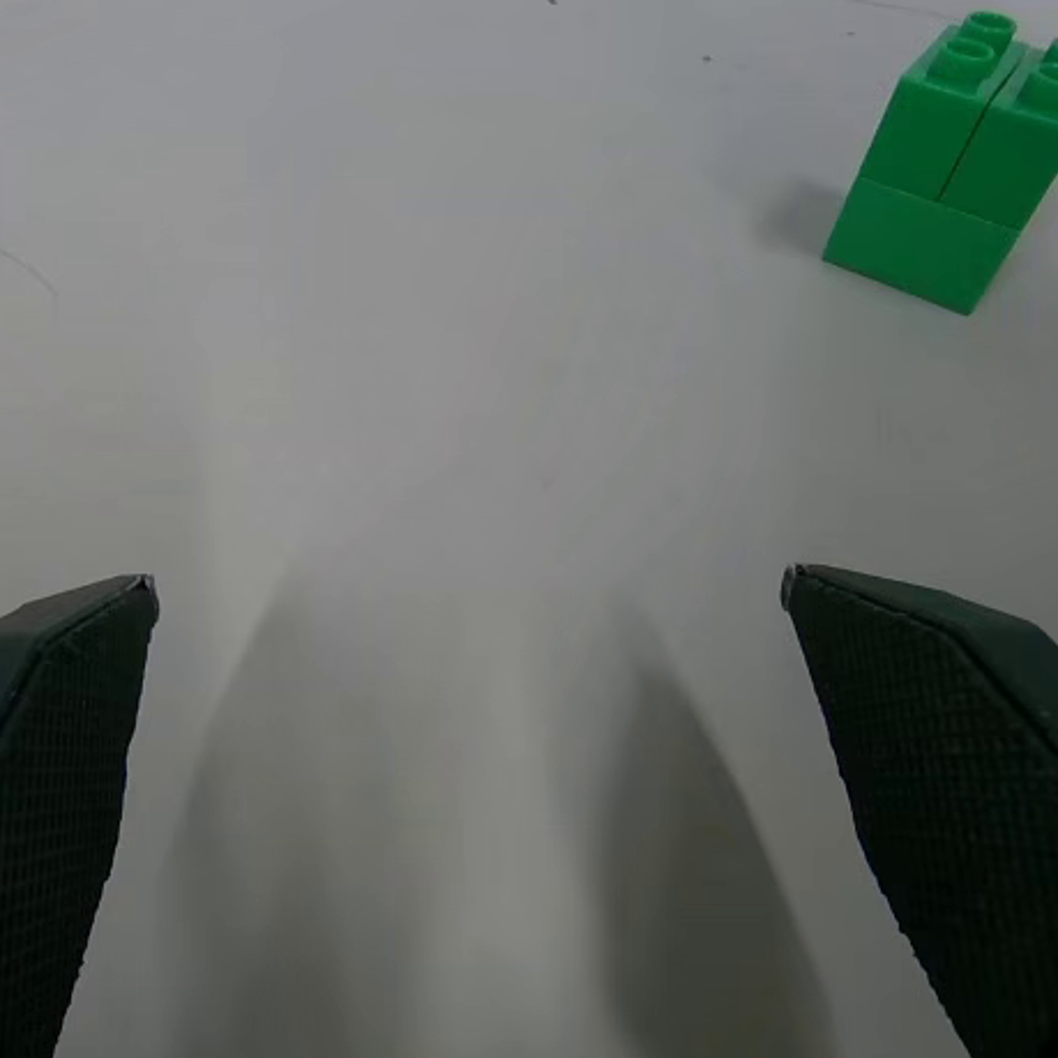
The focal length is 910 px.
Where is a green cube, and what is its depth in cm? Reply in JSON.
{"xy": [904, 240], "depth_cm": 17.8}
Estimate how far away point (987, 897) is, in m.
0.067
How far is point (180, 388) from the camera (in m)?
0.159
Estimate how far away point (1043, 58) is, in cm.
16.2
